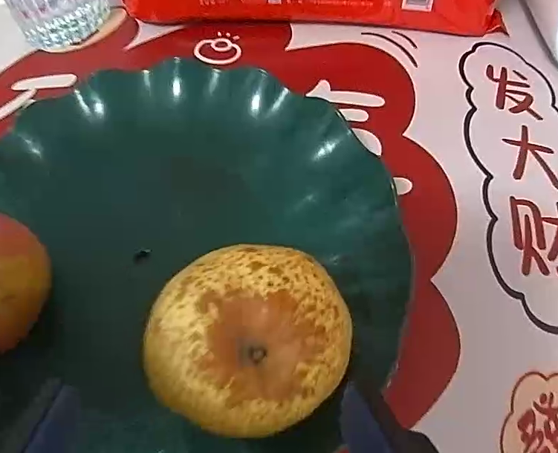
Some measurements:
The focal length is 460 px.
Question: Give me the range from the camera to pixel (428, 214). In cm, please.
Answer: 22.7 centimeters

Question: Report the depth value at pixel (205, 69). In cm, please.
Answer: 24.5 centimeters

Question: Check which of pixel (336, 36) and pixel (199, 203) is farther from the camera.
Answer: pixel (336, 36)

